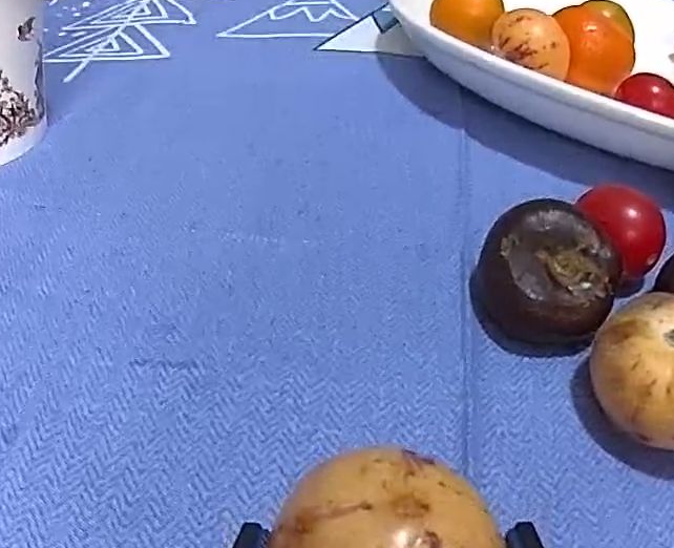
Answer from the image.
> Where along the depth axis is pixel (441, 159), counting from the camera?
9.6 in, roughly.
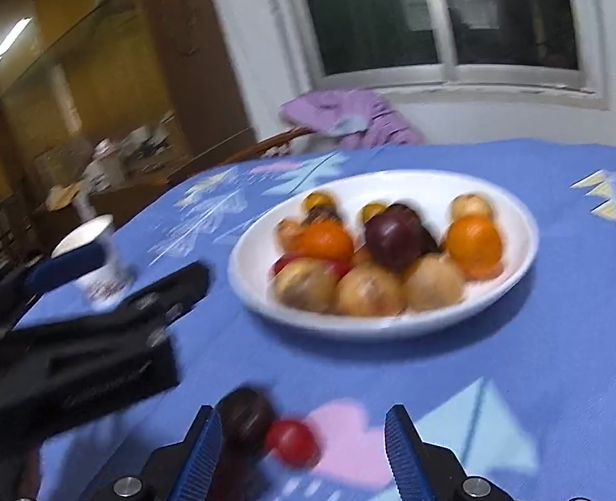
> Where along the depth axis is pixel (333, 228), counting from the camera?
12.0 in, roughly.
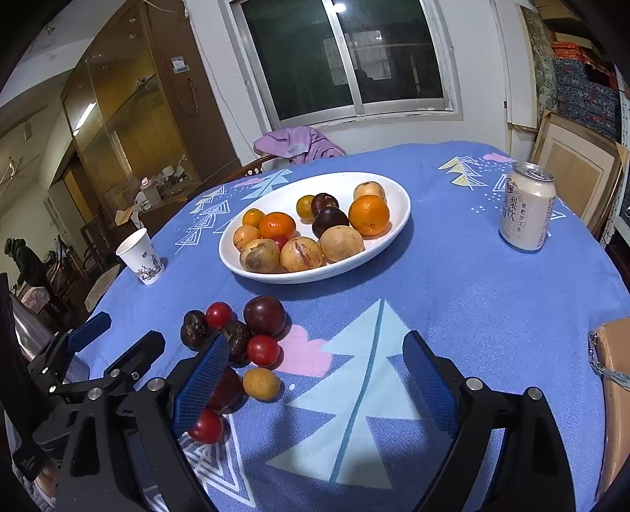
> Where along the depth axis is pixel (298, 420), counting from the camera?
6.1 in, roughly.
